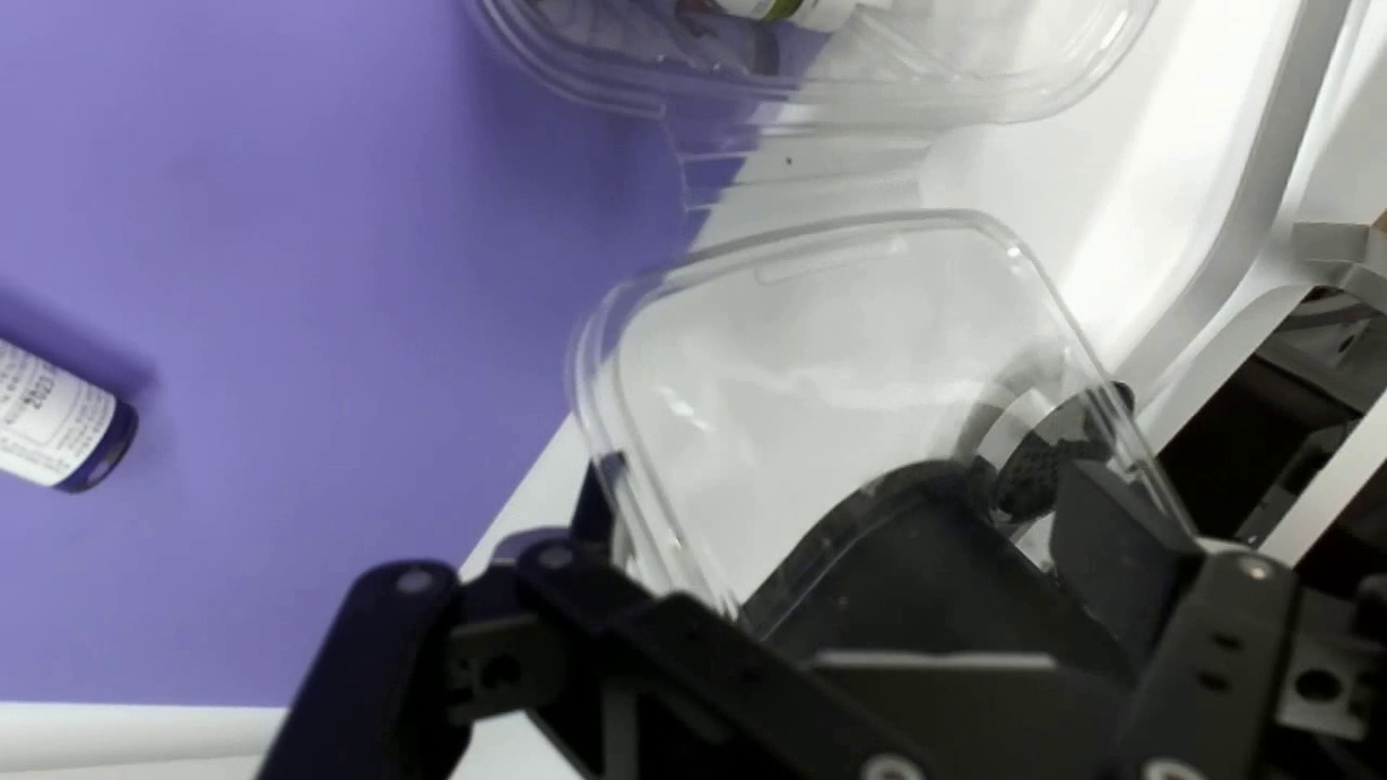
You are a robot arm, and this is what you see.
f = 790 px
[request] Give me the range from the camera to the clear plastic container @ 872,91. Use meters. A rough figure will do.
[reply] 0.26 meters
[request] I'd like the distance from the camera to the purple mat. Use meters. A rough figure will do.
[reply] 0.20 meters
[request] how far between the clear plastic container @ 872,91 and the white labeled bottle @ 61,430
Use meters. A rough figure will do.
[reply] 0.24 meters
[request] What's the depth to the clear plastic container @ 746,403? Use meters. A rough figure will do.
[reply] 0.31 meters
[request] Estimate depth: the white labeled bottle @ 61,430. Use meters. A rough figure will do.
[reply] 0.17 meters
